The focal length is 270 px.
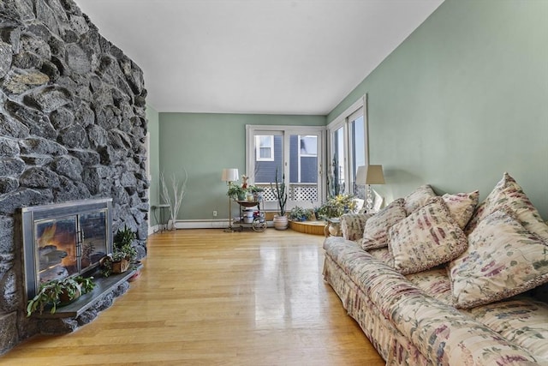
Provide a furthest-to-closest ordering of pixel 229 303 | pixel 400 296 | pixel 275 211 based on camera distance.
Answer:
pixel 275 211
pixel 229 303
pixel 400 296

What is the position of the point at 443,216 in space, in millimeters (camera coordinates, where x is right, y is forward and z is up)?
(1158, 1808, -227)

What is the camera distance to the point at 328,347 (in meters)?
1.70

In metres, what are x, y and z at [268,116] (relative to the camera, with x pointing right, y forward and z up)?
(-0.13, 6.23, 1.57)

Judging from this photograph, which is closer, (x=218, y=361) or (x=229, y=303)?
(x=218, y=361)

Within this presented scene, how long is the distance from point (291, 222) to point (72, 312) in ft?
14.3

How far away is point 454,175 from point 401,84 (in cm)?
134

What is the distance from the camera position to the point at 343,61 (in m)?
3.51

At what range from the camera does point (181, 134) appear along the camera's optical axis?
6.01 m

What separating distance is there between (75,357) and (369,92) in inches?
168

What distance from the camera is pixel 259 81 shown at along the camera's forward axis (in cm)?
421

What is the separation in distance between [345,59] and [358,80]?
2.70 ft

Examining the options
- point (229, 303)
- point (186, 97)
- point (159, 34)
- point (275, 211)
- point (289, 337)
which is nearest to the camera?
point (289, 337)

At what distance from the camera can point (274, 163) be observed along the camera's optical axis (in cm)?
635

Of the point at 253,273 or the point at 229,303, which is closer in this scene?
the point at 229,303

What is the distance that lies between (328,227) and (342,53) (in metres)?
2.71

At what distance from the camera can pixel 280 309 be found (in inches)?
86.3

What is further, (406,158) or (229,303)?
(406,158)

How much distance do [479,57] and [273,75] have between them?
2551 mm

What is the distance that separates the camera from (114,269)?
101 inches

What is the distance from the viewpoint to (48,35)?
6.54ft

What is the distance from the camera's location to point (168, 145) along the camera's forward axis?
5.97 m

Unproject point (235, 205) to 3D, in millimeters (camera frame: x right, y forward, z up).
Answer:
(-900, 6133, -514)
